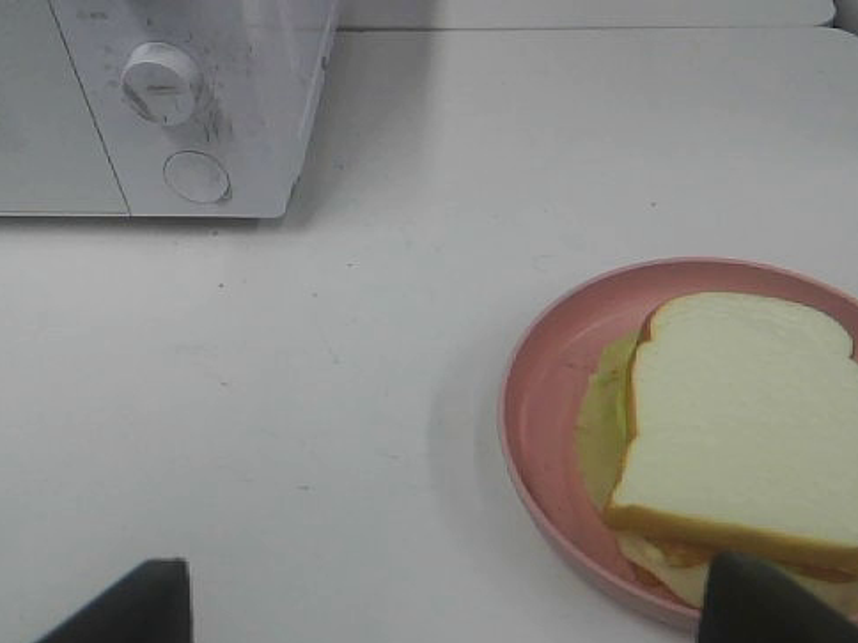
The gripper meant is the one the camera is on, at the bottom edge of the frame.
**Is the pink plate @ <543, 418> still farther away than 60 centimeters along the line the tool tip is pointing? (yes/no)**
No

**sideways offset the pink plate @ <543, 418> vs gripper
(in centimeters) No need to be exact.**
5 centimeters right

